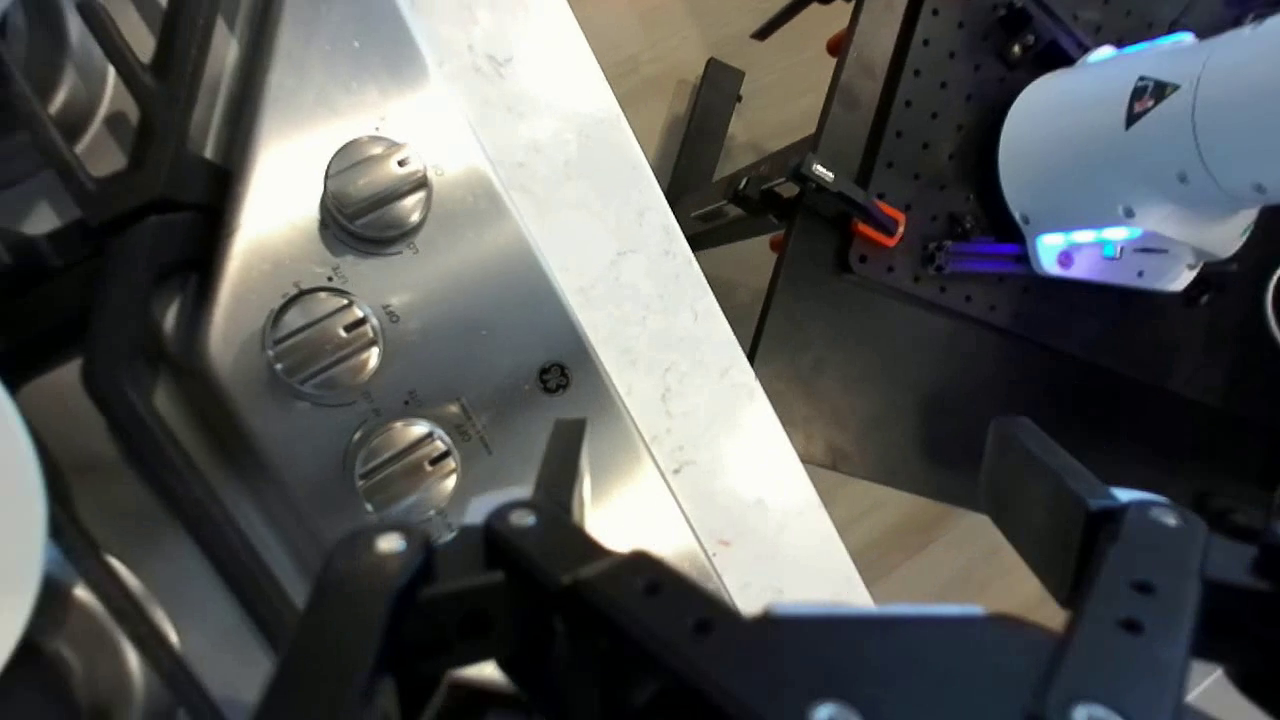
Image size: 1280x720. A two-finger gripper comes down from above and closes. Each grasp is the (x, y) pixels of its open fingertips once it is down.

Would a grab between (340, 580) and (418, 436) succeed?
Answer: No

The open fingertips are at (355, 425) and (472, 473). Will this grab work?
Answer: Yes

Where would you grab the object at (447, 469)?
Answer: [[332, 455], [480, 465]]

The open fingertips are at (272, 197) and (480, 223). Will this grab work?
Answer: Yes

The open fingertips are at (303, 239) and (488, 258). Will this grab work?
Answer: No

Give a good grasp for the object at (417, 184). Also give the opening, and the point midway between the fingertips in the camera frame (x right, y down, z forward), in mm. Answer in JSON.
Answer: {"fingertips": [[303, 215], [451, 170]], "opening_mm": 63, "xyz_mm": [-113, -72, 311]}

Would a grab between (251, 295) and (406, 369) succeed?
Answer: Yes

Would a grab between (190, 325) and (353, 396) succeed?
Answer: No

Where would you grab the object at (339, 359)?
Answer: [[307, 264], [355, 411]]

